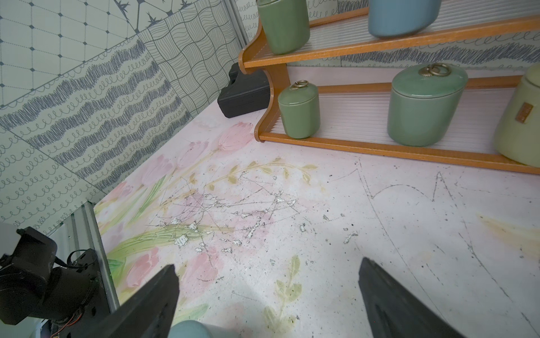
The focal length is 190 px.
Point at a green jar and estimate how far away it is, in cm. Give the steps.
Location: (283, 15)
Edges: (263, 28), (308, 20)
Size in the image = √((308 − 263)² + (28 − 20)²) = 46 px
True size ≈ 7.3 cm
Distance from the camera = focal length × true size ÷ size in the image = 190 × 7.3 ÷ 46 = 30.2 cm
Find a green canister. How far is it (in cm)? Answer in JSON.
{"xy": [428, 87], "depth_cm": 23.8}
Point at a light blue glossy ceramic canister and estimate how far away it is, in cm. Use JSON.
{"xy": [396, 18], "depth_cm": 21.7}
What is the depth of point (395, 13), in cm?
21.5
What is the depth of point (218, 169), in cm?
44.5
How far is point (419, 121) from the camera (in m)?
0.26
